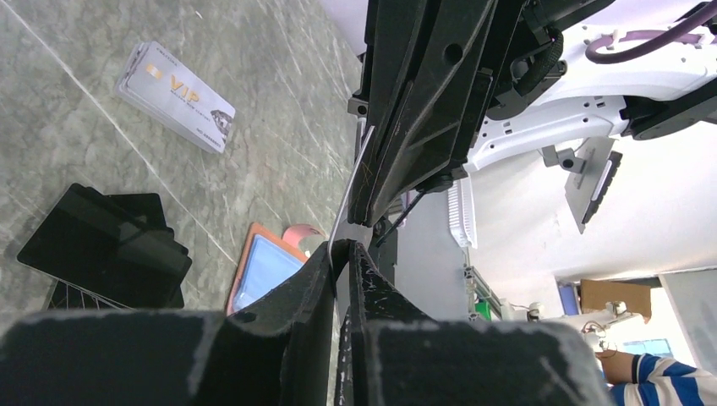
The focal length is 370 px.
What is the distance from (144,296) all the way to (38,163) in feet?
0.326

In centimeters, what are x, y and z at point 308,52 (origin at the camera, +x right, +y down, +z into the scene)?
(-7.0, -21.7, 52.0)

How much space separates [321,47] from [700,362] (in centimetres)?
260.8

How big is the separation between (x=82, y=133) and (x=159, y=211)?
0.068m

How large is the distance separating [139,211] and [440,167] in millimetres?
201

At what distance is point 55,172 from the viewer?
0.217m

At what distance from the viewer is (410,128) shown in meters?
0.155

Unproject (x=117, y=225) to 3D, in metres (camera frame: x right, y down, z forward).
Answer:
(-0.153, 0.013, 0.231)

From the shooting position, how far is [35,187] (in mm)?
207

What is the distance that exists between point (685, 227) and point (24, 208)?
2251mm

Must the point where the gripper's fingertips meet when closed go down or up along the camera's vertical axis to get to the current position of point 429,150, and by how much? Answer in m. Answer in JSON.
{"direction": "up", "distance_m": 0.047}

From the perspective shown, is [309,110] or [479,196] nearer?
[309,110]

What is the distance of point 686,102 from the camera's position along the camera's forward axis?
1.202 feet

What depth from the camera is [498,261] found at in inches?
82.89

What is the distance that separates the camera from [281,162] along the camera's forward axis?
405 mm

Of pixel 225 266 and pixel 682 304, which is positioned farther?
pixel 682 304

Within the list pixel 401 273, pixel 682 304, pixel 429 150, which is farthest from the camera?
pixel 682 304

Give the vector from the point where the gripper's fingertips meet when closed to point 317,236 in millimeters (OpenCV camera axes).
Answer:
(-41, 19, 280)

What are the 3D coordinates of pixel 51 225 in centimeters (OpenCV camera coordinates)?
(-17.1, 1.1, 20.1)

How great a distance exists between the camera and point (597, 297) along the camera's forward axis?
7.131ft

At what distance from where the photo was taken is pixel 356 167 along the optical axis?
155 mm

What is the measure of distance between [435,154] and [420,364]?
177mm

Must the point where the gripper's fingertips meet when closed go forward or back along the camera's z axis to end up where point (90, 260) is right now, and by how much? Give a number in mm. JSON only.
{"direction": "forward", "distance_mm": 64}

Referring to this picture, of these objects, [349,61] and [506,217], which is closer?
[349,61]

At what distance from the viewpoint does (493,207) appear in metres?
1.577

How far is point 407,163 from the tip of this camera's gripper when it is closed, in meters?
0.056

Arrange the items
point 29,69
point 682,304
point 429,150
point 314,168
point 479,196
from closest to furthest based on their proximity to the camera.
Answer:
1. point 429,150
2. point 29,69
3. point 314,168
4. point 479,196
5. point 682,304
